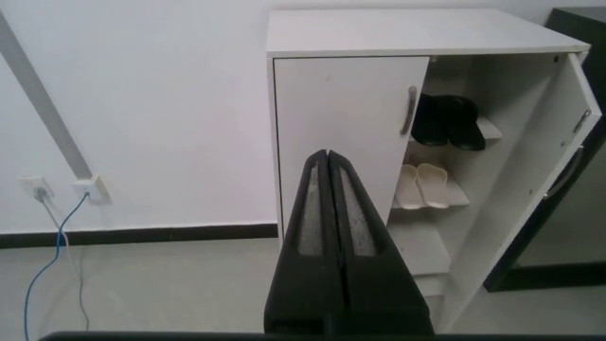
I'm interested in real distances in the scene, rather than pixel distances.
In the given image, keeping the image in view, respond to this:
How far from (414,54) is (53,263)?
1201 millimetres

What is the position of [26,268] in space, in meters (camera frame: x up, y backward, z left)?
(-0.297, -0.989, 0.873)

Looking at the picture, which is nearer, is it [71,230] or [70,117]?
[70,117]

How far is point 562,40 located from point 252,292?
0.911 m

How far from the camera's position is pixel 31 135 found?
2.574 ft

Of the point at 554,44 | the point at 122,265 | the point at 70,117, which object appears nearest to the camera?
the point at 554,44

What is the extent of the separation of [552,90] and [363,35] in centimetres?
32.8

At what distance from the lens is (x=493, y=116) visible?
0.658 m

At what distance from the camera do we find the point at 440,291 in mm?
918

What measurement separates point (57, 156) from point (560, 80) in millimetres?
1119

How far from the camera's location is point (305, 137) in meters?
0.522

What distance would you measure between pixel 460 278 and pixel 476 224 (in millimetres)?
185

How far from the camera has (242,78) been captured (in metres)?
0.722

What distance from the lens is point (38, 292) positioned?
941 mm

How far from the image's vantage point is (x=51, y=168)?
850mm

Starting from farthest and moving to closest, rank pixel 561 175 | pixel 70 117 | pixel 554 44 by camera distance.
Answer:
pixel 70 117
pixel 561 175
pixel 554 44

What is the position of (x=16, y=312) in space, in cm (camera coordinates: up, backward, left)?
(-39.4, -89.8, 81.8)

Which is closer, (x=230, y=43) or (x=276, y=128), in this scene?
(x=276, y=128)

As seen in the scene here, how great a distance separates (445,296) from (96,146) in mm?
1056

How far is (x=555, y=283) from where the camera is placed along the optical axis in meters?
0.966

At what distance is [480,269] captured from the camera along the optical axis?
2.477ft

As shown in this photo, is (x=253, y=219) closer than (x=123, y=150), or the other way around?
(x=123, y=150)

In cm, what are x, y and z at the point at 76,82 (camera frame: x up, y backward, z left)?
(20.9, -70.5, 51.0)
